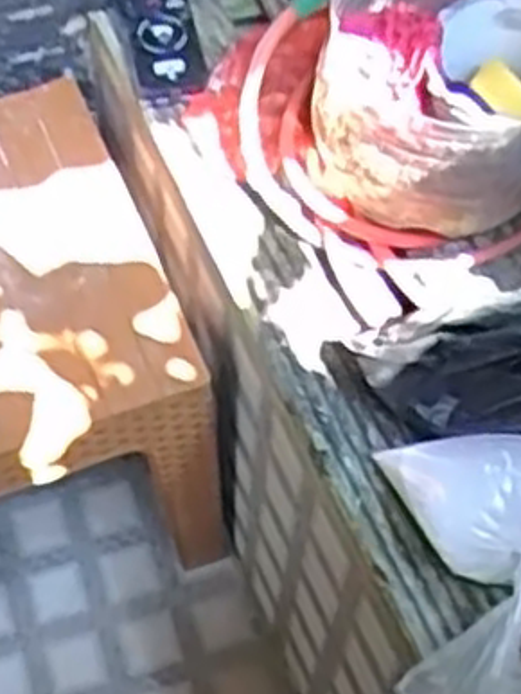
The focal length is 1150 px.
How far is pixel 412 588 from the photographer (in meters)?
1.006

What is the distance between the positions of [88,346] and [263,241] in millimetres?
208

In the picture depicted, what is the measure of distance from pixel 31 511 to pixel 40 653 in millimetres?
201

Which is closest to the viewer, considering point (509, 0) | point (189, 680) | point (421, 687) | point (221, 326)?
point (421, 687)

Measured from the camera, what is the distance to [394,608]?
0.980 metres

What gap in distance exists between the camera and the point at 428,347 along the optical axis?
0.998 m

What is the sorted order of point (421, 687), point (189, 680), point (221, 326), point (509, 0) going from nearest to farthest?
point (421, 687), point (509, 0), point (221, 326), point (189, 680)

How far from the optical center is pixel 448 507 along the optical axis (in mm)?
976

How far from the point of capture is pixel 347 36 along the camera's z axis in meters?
1.086

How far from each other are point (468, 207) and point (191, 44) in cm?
35.8

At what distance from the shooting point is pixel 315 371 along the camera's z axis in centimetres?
110.9

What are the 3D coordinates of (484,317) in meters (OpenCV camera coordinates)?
(0.183, -0.023, 0.981)

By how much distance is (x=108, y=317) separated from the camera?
1218 millimetres

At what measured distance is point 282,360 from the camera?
43.96 inches

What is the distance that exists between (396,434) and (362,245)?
208 millimetres

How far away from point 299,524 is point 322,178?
355 mm

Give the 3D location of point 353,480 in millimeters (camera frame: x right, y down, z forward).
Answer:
(83, 122, 1047)

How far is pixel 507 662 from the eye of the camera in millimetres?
907

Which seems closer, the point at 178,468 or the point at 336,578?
the point at 336,578

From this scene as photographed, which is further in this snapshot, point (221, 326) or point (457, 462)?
point (221, 326)

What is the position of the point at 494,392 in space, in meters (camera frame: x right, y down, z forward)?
(0.196, 0.040, 0.995)

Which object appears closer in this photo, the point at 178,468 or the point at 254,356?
the point at 254,356

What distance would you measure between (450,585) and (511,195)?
356 mm
